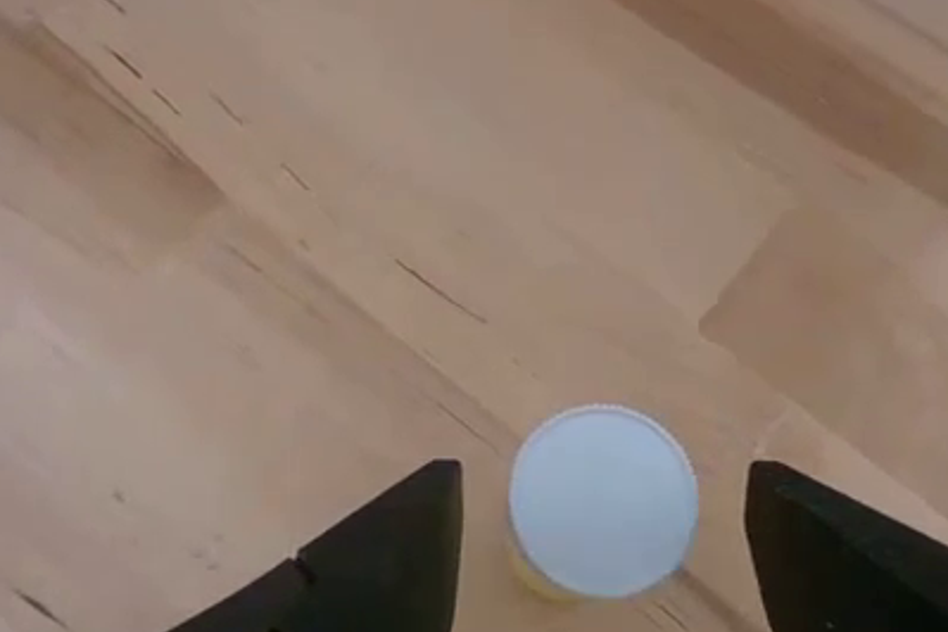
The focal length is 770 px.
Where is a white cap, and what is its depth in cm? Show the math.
Location: (602, 502)
Edges: (603, 405), (603, 599)
Apparent size = 599 - 405 = 194 px
True size: about 2.5 cm
Depth = focal length * true size / apparent size = 770 * 2.5 / 194 = 9.9 cm
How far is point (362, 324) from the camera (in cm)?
17.4
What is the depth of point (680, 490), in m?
0.100
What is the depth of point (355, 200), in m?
0.184
